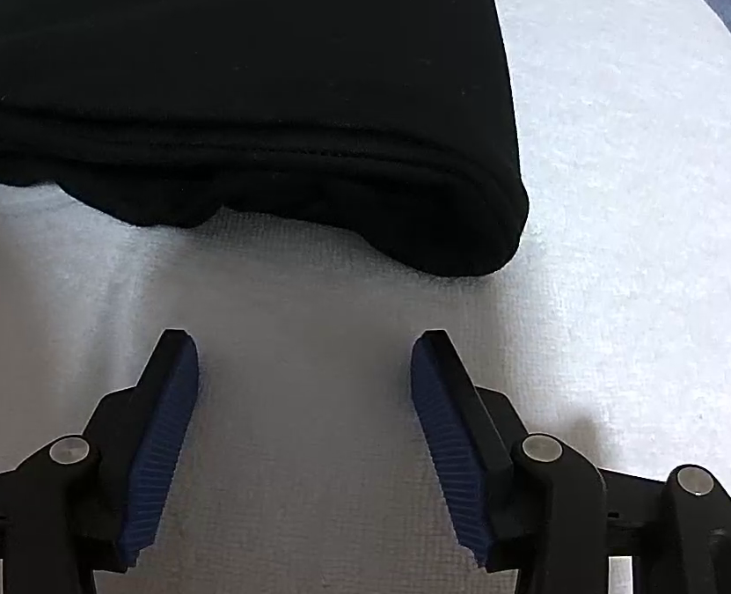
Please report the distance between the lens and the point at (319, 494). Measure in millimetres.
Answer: Its depth is about 114mm.
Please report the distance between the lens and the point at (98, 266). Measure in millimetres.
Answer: Its depth is about 135mm.
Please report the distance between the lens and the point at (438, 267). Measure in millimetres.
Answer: Its depth is about 139mm.
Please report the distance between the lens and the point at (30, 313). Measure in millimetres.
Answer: Its depth is about 125mm.
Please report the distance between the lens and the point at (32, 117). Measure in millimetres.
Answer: Its depth is about 113mm.
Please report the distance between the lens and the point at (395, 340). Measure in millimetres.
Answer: Its depth is about 134mm.
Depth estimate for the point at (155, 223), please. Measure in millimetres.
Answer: 141mm, roughly.
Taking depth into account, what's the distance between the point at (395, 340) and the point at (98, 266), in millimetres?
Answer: Roughly 81mm in a straight line.
